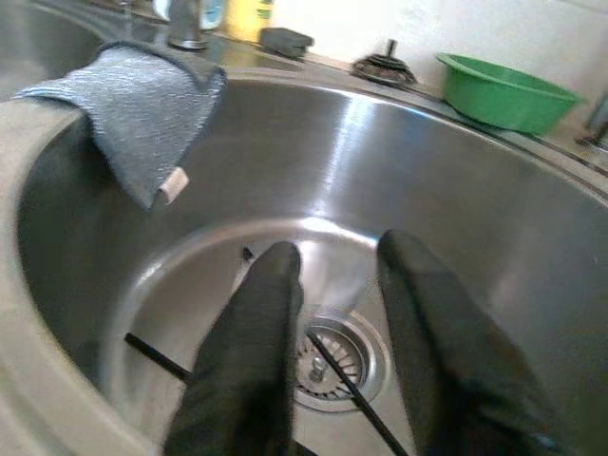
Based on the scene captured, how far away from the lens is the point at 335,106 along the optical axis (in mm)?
389

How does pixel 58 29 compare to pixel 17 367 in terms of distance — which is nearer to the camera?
pixel 17 367

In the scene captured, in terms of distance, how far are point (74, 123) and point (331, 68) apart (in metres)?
0.30

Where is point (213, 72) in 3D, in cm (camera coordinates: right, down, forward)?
(-7.5, -12.5, 31.7)

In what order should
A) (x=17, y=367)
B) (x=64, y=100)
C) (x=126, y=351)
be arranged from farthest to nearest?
1. (x=126, y=351)
2. (x=64, y=100)
3. (x=17, y=367)

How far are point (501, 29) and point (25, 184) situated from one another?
46.9 cm

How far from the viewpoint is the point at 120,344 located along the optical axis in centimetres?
30.4

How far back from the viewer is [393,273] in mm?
81

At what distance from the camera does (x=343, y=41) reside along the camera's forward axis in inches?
17.90

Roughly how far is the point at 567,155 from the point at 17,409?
438 millimetres

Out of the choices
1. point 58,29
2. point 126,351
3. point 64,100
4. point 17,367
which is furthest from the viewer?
point 58,29

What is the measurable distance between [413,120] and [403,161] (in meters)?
0.04

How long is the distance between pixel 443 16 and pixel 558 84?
155 millimetres

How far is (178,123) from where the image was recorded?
0.955 feet

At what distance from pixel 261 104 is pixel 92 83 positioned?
15.8cm

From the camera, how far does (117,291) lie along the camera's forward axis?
1.013 ft

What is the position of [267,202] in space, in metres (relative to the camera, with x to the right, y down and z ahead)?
(-0.039, -0.023, 0.414)

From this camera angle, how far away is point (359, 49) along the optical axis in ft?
1.50

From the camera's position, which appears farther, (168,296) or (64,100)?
(168,296)

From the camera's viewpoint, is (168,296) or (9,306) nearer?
(9,306)

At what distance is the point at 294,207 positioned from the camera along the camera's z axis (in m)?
0.42

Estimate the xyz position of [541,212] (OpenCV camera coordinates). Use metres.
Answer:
(0.204, -0.010, 0.330)

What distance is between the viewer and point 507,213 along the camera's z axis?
350 millimetres
